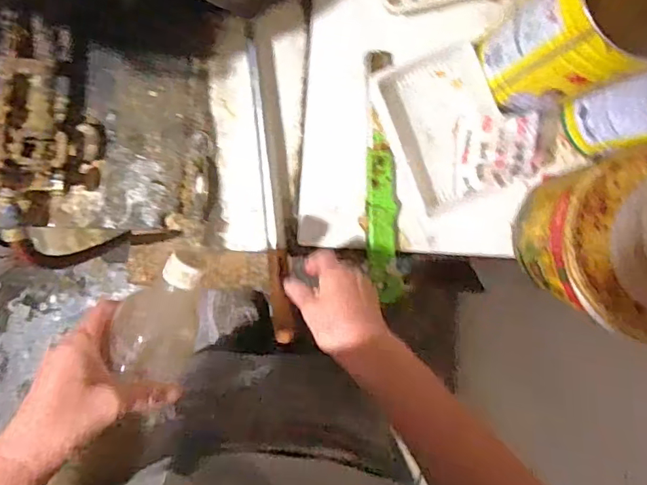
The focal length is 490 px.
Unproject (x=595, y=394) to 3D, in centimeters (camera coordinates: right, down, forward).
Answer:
(36.8, 20.3, 65.8)

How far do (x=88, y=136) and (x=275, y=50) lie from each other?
0.232m

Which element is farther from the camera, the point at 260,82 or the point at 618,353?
the point at 618,353

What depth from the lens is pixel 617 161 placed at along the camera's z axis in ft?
1.457

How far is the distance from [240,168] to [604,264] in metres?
0.405

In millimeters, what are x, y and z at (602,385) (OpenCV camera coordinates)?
(373, 189, 649)

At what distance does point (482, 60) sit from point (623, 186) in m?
0.219

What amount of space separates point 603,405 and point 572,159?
32.9cm

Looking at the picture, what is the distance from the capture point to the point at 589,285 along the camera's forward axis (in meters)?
0.446

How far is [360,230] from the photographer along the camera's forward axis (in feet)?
1.900

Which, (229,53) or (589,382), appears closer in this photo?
(229,53)

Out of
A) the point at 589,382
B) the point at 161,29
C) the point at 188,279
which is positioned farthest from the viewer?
the point at 589,382

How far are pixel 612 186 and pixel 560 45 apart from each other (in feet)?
0.468

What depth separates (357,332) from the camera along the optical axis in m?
0.458

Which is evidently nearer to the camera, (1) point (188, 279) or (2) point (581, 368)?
(1) point (188, 279)

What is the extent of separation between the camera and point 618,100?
481mm

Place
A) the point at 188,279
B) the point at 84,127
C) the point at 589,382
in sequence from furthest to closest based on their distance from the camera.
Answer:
1. the point at 589,382
2. the point at 84,127
3. the point at 188,279

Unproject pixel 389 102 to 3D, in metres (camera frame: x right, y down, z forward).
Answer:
(0.082, -0.173, 0.577)

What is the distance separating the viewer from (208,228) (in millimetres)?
579

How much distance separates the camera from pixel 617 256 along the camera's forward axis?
1.436 ft

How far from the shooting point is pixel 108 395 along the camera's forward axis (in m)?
0.380

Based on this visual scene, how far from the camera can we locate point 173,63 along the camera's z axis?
0.559 m

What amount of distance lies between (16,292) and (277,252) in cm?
88.2
